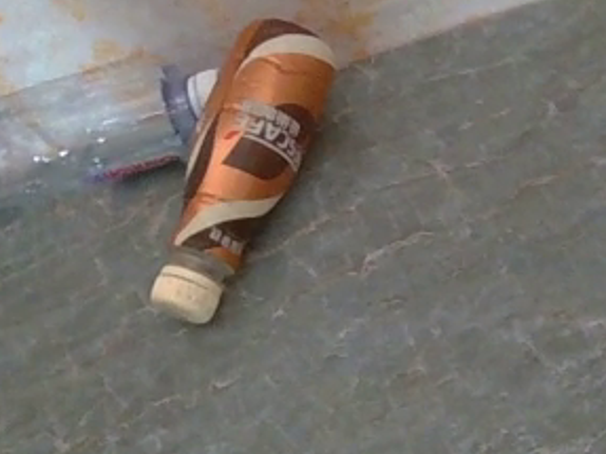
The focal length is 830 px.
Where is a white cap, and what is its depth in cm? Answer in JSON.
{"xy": [188, 294], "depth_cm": 39.8}
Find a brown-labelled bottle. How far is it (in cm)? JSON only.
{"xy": [258, 119], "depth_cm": 41.9}
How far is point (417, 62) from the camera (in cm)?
49.0
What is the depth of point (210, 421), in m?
0.383
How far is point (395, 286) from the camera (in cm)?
39.9
